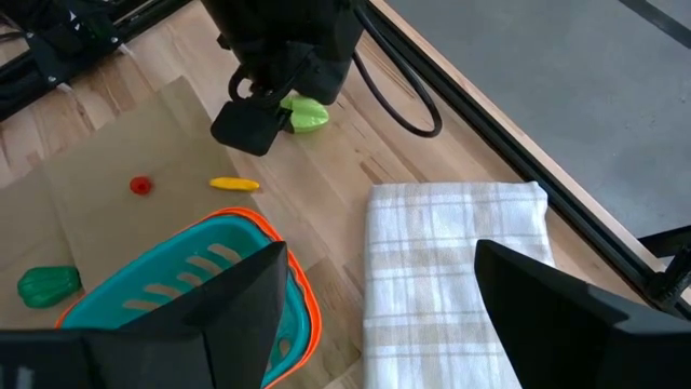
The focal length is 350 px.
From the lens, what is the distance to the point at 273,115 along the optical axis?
0.365 metres

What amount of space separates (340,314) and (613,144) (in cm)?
144.0

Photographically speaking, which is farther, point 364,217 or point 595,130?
point 595,130

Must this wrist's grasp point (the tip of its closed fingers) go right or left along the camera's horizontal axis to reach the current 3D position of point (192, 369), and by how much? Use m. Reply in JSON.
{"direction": "left", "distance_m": 0.036}

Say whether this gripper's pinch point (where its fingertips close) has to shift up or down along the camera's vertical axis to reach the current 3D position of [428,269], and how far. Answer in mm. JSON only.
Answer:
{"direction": "down", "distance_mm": 61}

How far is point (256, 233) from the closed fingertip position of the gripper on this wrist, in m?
0.253

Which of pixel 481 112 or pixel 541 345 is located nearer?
pixel 541 345

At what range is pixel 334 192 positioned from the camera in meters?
0.440

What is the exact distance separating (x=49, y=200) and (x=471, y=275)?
0.562 m

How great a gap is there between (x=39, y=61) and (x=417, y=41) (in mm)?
558

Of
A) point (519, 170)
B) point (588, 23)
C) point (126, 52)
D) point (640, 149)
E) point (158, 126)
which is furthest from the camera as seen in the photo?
point (588, 23)

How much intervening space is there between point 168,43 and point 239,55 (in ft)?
1.015

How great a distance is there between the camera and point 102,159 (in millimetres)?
493

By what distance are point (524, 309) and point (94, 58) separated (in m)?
0.675

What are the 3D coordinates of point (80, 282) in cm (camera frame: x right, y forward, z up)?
(-34.0, 43.4, -10.9)

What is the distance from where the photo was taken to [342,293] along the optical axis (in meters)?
0.399

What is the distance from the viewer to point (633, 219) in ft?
4.080

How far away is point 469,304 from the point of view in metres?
0.357

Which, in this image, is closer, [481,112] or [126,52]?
[481,112]

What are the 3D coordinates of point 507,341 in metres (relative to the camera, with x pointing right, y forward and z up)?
(0.039, 0.088, -0.037)

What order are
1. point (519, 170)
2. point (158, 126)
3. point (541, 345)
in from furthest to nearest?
1. point (158, 126)
2. point (519, 170)
3. point (541, 345)

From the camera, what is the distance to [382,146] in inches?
17.80

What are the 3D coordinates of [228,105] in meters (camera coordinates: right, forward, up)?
(-0.128, 0.359, 0.092)

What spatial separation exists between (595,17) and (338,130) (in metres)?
1.697

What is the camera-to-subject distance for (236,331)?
0.070 metres

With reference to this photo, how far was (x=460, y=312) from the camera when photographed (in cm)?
35.5

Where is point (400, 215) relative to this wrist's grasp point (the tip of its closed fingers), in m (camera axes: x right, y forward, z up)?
(0.042, 0.281, -0.004)
